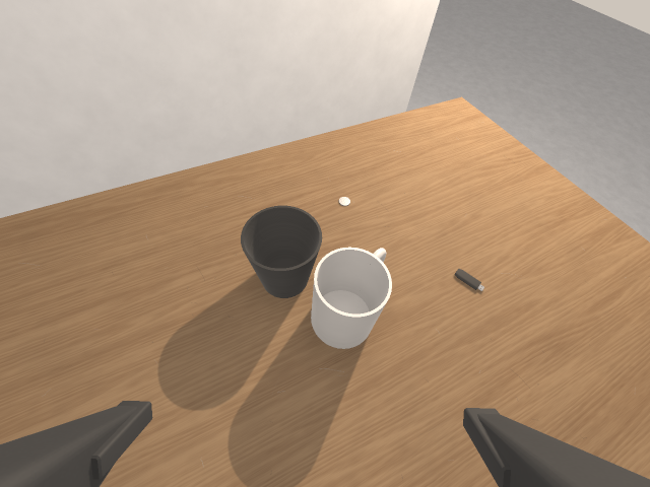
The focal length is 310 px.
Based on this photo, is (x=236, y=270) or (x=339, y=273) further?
(x=236, y=270)

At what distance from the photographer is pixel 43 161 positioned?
57.2 centimetres

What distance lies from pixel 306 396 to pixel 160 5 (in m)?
0.605

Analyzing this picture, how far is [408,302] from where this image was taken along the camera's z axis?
0.412m

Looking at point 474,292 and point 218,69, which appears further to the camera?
point 218,69

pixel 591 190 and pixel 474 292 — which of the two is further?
pixel 591 190

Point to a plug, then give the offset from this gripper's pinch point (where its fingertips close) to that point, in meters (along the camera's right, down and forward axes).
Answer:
[468, 279], offset (0.207, -0.008, 0.325)

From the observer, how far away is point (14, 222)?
0.443 meters

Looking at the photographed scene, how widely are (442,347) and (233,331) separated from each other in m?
0.256

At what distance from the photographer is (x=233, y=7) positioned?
528 mm

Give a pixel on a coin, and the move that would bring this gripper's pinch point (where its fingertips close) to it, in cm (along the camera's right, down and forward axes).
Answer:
[344,201], offset (3.9, -12.7, 40.0)

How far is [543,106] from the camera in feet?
7.245

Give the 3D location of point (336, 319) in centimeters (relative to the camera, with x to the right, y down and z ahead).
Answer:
(1.1, 7.4, 30.1)

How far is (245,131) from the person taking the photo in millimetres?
721

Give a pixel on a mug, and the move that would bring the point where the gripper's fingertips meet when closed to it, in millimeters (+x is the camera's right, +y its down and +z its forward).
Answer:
(348,292), offset (38, 7, 305)

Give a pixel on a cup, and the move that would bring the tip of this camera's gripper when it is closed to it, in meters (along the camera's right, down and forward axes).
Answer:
(281, 248), offset (-0.052, -0.052, 0.313)

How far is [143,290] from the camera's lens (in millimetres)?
397

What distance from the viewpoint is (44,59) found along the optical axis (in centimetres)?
46.7

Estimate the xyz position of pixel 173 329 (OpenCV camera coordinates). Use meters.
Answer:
(-0.182, 0.103, 0.372)

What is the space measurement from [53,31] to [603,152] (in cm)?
261.7

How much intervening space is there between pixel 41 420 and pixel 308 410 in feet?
0.879
